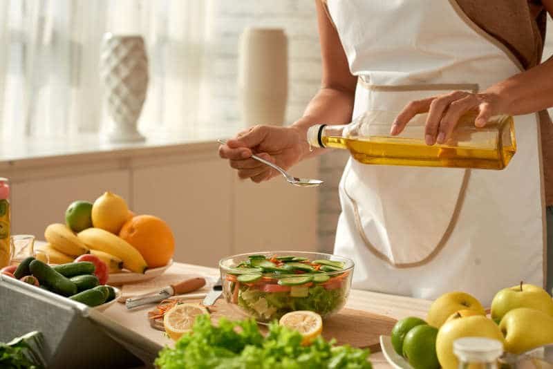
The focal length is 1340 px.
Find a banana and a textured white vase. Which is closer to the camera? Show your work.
Banana: at (114, 248), depth ≈ 226.9 cm
Textured white vase: at (124, 84), depth ≈ 367.1 cm
Comparison: 226.9 < 367.1
Closer: banana
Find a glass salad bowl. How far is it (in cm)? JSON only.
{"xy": [285, 282], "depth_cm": 188.2}
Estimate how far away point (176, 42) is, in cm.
420.9
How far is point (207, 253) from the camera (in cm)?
386.0
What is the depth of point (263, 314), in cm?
190.0
